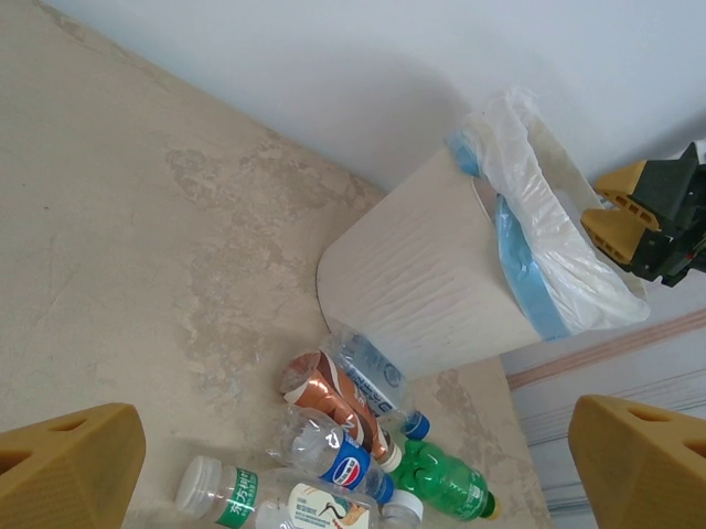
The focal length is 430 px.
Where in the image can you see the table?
(132, 243)

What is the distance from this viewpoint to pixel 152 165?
0.462m

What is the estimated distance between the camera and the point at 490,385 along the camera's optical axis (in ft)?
2.454

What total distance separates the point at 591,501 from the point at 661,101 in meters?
0.842

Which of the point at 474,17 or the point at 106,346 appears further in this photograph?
the point at 474,17

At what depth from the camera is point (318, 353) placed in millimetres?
420

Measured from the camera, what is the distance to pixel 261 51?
0.566 metres

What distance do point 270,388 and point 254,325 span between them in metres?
0.068

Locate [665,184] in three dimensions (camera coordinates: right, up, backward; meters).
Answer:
(0.253, 0.062, -0.339)

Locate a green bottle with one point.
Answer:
(447, 482)

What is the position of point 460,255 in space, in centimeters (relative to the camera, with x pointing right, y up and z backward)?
(10.5, 0.6, -40.3)

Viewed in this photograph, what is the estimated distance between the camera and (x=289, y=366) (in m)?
0.435

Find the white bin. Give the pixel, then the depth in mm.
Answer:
(420, 298), 443 mm

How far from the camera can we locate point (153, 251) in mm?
414

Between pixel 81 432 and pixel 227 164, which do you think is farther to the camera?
pixel 227 164

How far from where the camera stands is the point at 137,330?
14.46 inches

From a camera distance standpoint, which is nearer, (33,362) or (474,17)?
(33,362)

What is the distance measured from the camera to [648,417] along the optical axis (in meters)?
0.078

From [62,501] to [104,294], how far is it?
0.331 metres

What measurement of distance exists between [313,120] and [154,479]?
0.527 meters
